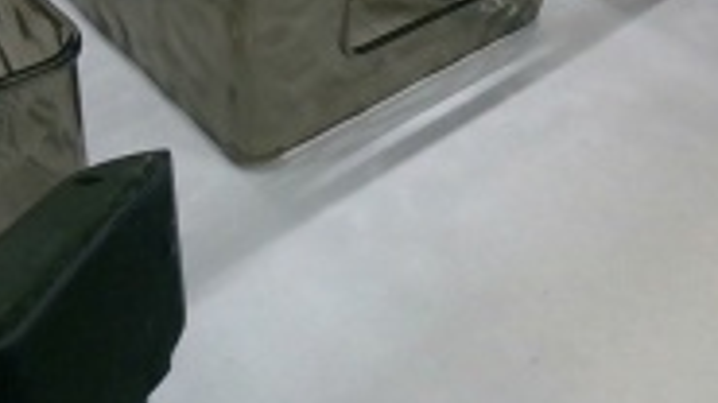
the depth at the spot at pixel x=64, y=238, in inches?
3.1 in
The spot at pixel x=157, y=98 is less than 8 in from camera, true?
no
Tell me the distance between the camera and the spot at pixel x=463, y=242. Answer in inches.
10.1 in
